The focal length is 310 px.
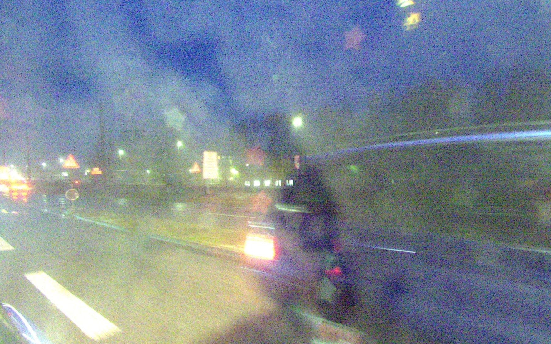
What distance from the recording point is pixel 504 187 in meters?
1.61

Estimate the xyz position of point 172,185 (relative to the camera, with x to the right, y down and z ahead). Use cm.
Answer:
(-1675, 221, 5070)

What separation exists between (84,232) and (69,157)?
390 inches

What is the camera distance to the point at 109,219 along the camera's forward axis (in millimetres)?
12386

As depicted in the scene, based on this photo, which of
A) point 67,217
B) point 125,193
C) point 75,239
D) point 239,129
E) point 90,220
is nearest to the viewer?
point 75,239

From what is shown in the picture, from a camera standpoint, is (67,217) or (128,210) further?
(128,210)

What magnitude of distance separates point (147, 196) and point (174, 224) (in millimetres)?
19881

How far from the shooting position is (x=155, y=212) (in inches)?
645

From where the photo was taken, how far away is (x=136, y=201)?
88.6ft

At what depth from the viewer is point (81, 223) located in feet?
38.4

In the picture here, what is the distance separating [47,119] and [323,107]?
1928cm

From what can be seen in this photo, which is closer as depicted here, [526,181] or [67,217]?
[526,181]

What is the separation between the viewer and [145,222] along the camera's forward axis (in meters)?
11.2

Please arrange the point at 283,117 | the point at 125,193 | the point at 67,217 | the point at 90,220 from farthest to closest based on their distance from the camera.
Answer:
the point at 283,117
the point at 125,193
the point at 67,217
the point at 90,220

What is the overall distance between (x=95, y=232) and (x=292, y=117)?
50402mm

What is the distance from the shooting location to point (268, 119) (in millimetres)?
62548

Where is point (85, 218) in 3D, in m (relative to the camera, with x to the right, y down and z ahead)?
(-7.77, 1.86, 12.73)

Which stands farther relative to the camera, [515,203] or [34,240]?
[34,240]

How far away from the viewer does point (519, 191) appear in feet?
4.95

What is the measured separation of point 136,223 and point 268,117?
5274 cm

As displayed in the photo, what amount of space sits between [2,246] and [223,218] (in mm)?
7019

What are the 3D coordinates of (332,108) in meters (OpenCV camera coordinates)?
(0.37, -0.40, 2.02)

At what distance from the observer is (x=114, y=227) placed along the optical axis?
33.7 feet
